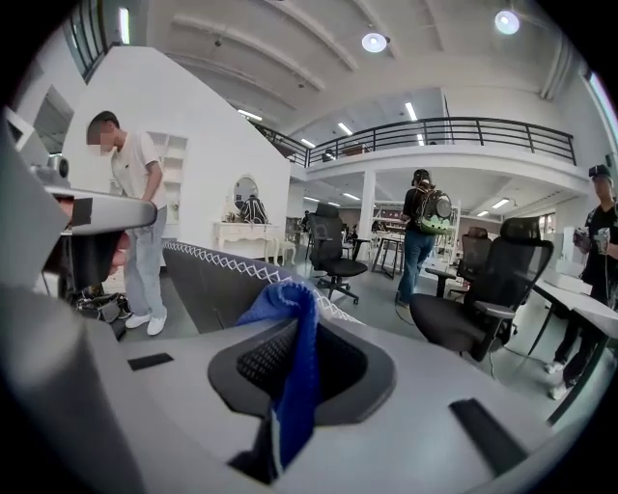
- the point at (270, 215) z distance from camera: 2.7 m
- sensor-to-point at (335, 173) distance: 4.1 m
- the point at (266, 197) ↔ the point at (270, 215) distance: 0.4 m
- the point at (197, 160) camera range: 1.6 m
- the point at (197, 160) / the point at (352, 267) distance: 2.6 m
